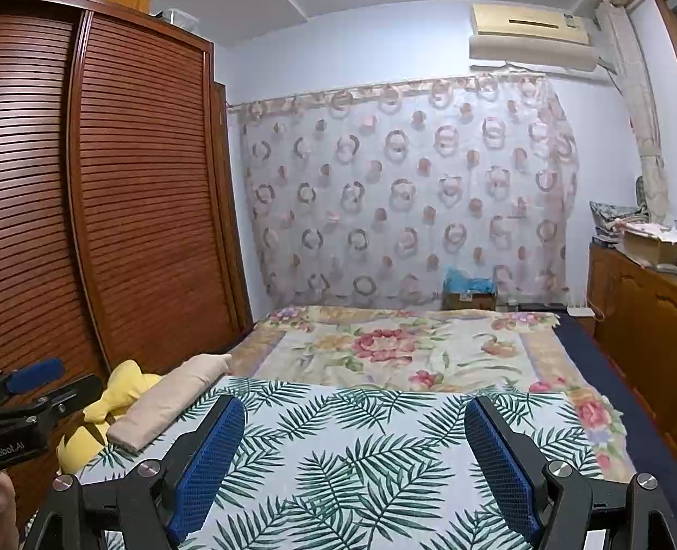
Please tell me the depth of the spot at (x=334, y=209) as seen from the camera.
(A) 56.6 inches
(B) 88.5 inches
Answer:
B
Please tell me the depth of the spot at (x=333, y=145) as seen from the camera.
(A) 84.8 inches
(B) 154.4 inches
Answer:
A
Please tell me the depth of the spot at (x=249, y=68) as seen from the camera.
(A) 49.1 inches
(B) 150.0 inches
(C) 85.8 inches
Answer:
C
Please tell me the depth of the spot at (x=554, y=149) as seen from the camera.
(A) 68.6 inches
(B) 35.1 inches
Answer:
A
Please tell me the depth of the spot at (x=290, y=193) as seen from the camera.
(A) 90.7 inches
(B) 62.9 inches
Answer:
A
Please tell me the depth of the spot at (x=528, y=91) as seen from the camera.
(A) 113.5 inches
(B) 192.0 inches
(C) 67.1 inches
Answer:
C
